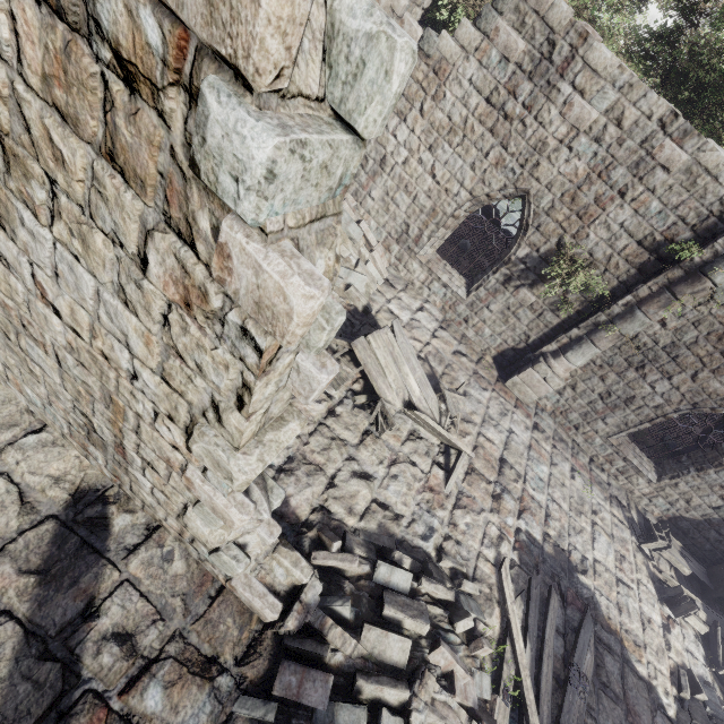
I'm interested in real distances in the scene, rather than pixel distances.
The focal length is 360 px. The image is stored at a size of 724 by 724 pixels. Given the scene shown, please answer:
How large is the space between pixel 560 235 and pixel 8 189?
10.4 metres

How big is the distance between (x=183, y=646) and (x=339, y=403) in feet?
14.7

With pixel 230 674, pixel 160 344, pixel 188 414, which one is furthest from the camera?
pixel 230 674

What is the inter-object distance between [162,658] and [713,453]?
1392 cm

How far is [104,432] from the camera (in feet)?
12.7

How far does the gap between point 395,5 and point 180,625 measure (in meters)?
12.5

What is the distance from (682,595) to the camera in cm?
952

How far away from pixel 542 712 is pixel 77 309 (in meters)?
8.73

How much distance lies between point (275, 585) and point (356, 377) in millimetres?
4536

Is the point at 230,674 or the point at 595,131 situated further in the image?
the point at 595,131

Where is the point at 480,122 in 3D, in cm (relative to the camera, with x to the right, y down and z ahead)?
(292, -591, 895)

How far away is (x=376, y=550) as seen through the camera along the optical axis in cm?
621

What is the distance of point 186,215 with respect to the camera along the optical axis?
172 centimetres

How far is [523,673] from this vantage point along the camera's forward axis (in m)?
6.17

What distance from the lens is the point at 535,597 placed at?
24.2ft

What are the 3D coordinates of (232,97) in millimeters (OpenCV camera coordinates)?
(-449, -916, 1255)

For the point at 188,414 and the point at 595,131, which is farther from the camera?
the point at 595,131

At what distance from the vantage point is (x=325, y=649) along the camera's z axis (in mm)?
4645

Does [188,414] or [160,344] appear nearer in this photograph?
[160,344]

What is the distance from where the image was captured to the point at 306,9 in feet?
3.74

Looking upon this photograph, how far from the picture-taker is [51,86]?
68.4 inches

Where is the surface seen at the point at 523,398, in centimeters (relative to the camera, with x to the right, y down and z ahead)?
(503, 115, 1130)

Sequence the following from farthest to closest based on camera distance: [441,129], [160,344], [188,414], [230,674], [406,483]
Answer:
[441,129]
[406,483]
[230,674]
[188,414]
[160,344]
